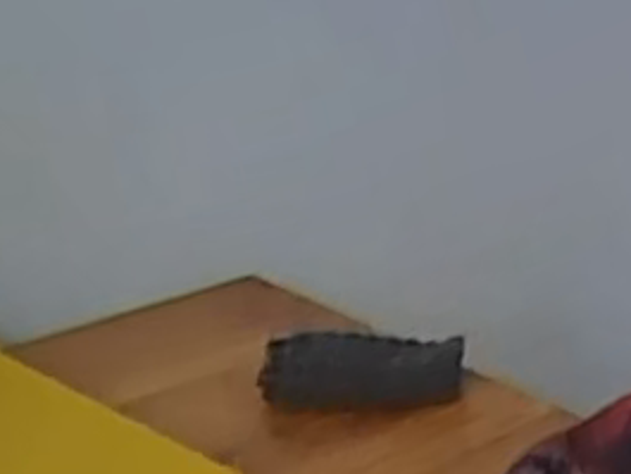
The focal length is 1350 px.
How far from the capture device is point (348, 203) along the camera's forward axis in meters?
1.09

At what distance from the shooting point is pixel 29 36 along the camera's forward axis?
0.64 metres

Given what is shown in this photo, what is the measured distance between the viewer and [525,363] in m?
1.34

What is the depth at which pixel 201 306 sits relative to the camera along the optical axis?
0.88 m

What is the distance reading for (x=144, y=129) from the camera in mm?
802

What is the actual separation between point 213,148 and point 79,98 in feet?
0.67

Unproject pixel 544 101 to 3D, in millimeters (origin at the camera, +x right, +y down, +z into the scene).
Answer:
(195, -115, 1158)

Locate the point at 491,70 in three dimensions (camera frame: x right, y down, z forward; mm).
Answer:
(141, -132, 1091)

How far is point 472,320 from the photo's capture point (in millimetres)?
1274

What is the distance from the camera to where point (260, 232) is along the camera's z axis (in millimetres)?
1073

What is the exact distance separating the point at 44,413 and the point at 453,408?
0.21 metres

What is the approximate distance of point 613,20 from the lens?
120.4cm

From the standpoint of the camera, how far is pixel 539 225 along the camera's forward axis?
4.086ft

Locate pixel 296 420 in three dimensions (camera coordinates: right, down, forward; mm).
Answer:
(-10, 97, 707)
